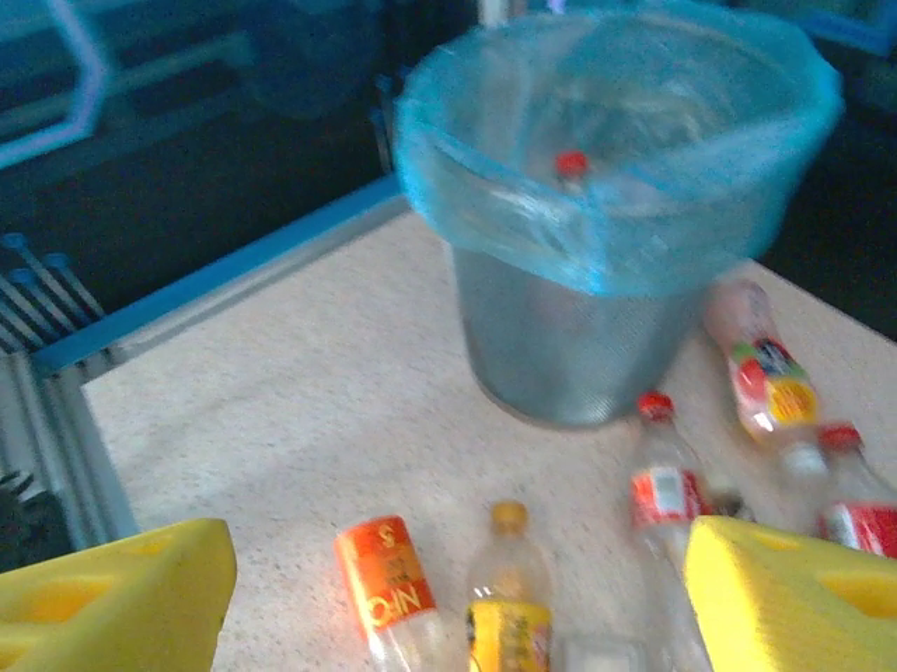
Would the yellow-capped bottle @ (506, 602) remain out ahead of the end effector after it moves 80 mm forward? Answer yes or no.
yes
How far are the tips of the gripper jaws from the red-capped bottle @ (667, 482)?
About 381 mm.
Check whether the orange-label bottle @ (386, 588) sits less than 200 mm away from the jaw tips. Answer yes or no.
no
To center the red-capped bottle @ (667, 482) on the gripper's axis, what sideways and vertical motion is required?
In the gripper's frame, pointing the fingers straight at the red-capped bottle @ (667, 482) calls for a shift of 167 mm to the right and 215 mm down.
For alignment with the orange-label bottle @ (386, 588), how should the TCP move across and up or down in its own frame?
To line the gripper up with the orange-label bottle @ (386, 588) in its own frame, it should move 49 mm to the left and 261 mm down.
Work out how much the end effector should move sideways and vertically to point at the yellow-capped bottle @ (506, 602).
The move is 37 mm to the right and 258 mm down.
